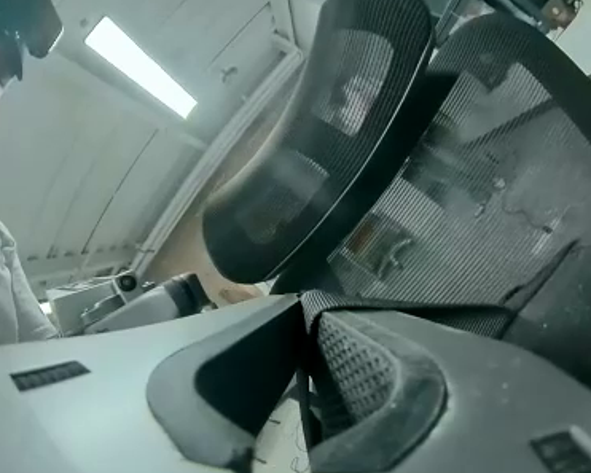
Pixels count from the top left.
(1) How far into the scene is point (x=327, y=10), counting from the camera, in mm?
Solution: Roughly 182 mm from the viewpoint.
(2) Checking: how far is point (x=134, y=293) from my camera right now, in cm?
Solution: Estimated at 21.5 cm.
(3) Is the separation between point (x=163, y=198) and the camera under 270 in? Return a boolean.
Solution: true
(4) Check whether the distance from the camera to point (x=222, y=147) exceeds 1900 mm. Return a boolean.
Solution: true
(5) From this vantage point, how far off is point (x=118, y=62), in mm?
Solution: The depth is 1037 mm.
